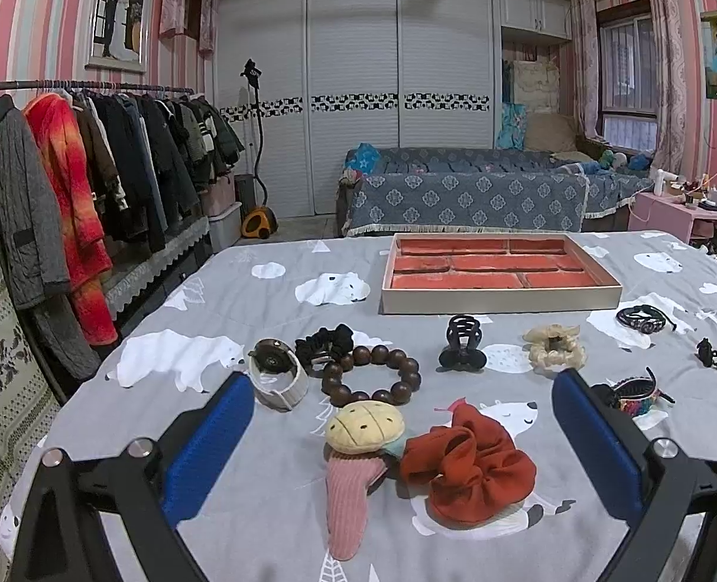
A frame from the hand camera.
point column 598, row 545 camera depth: 6.1 inches
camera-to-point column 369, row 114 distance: 132.1 inches
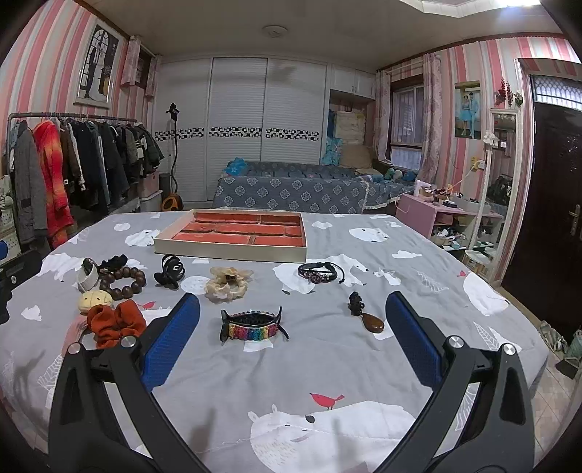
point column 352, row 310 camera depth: 11.9 inches
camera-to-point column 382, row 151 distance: 132.2 inches
